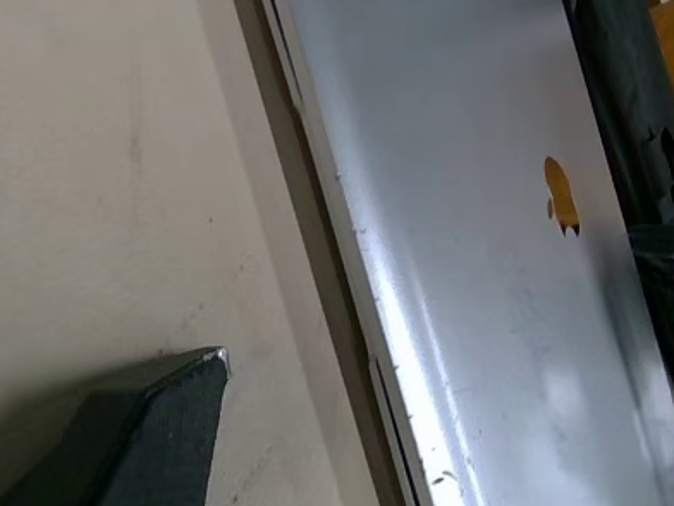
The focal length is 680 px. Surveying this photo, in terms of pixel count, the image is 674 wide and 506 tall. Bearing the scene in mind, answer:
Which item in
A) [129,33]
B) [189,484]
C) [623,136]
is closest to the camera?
[189,484]

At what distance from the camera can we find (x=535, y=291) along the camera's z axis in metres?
0.17

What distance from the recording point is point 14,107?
9.1 cm

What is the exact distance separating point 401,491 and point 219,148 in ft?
0.22

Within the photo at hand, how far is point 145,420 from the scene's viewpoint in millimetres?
70

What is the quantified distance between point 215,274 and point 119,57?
3.6cm

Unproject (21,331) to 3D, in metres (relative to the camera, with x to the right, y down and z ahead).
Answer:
(-0.038, 0.010, 0.085)

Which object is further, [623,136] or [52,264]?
[623,136]

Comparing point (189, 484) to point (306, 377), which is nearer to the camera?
point (189, 484)

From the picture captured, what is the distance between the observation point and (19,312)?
0.279ft

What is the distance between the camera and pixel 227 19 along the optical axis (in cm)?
12.4

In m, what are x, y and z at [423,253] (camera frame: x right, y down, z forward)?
(0.016, 0.000, 0.128)

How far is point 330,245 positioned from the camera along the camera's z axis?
128mm

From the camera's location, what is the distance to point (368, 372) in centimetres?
12.5

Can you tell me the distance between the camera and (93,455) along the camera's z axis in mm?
66

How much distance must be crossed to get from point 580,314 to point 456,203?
0.08 m

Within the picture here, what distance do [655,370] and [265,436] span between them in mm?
236

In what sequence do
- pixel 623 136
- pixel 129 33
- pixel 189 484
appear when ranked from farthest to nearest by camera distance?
pixel 623 136 > pixel 129 33 > pixel 189 484

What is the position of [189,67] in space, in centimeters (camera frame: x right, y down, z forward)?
(-2.4, -3.1, 11.7)

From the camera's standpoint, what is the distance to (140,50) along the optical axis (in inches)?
4.38

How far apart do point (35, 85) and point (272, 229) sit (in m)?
0.04

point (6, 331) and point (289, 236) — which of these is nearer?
point (6, 331)

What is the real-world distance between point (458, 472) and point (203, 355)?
0.183 ft
